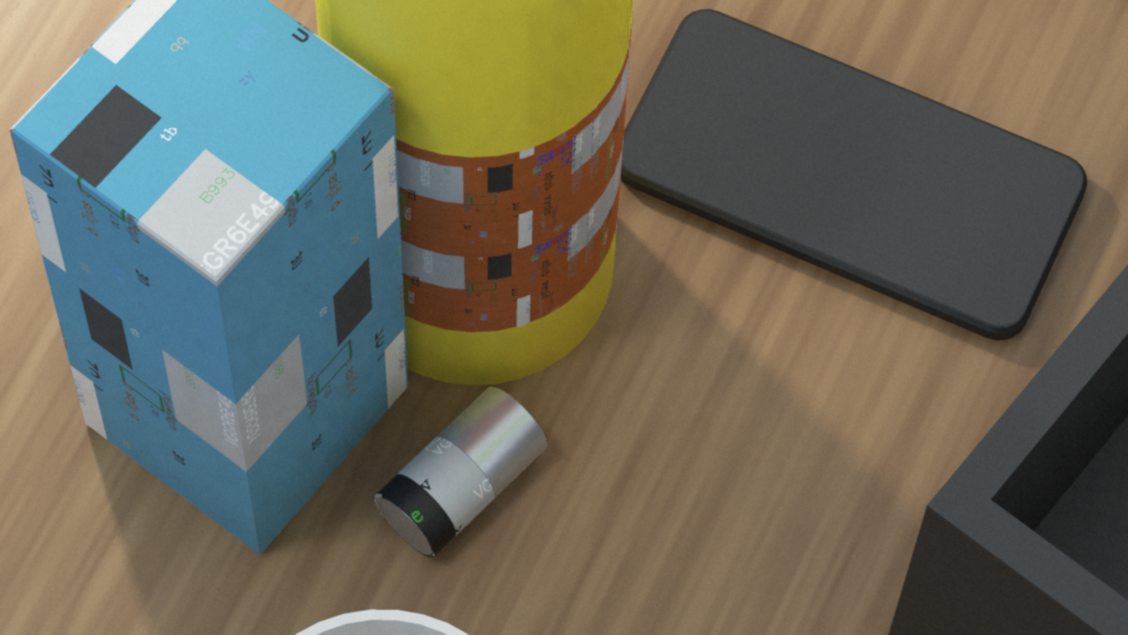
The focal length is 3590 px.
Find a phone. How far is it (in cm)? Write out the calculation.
Location: (852, 173)
Endpoints: (648, 86), (1054, 258)
Span in the image = sqrt((1054 - 648)**2 + (258 - 86)**2) = 441 px
Actual span ~ 14.2 cm
Depth = focal length * actual span / span in the image = 3590 * 14.2 / 441 = 115.6 cm
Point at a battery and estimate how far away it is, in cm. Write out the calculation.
Location: (461, 471)
Endpoints: (396, 533), (525, 410)
Span in the image = sqrt((525 - 396)**2 + (533 - 410)**2) = 178 px
Actual span ~ 5.4 cm
Depth = focal length * actual span / span in the image = 3590 * 5.4 / 178 = 108.9 cm
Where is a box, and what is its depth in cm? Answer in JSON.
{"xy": [222, 250], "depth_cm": 92.5}
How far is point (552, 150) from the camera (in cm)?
99.3
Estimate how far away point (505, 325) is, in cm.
108.7
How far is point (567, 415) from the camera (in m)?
1.12
